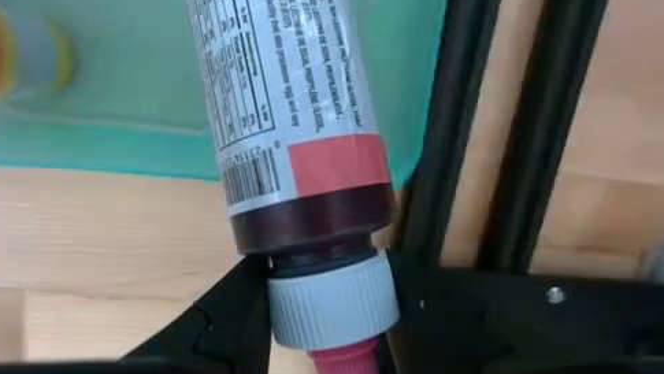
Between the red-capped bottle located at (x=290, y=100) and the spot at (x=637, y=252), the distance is 29.3 cm.
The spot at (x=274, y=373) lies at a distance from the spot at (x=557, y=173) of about 19.5 cm.
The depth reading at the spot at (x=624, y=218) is 28.3 cm.
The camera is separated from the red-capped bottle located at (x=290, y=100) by 8.4 cm.
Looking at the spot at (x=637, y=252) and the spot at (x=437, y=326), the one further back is the spot at (x=637, y=252).
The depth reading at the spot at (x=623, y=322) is 27.4 cm.
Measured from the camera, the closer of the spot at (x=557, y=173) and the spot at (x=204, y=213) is the spot at (x=204, y=213).
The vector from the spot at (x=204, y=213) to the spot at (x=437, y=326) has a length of 16.8 cm.
